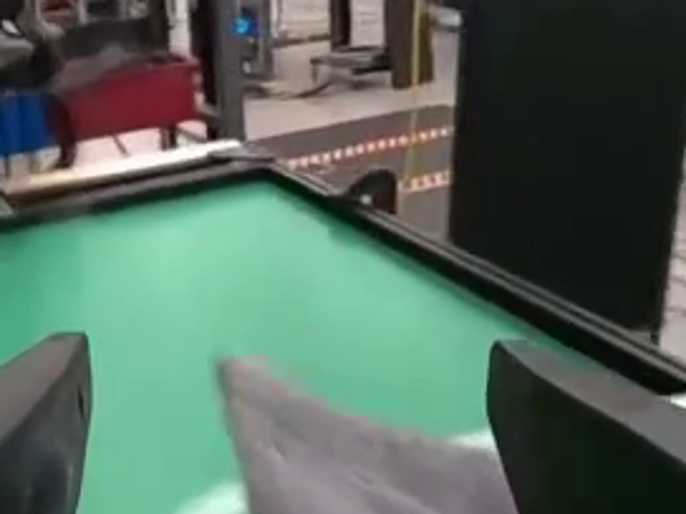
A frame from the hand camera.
Can you estimate how far the spot at pixel [475, 396] is from the spot at pixel [21, 235] (cm)?
approx. 48.8 cm
camera to the spot at pixel [21, 235] distance pls
Measure in cm.
approx. 78.2 cm
Find the distance between the spot at pixel [467, 404] and the camera. Measure in cm.
approx. 51.9 cm
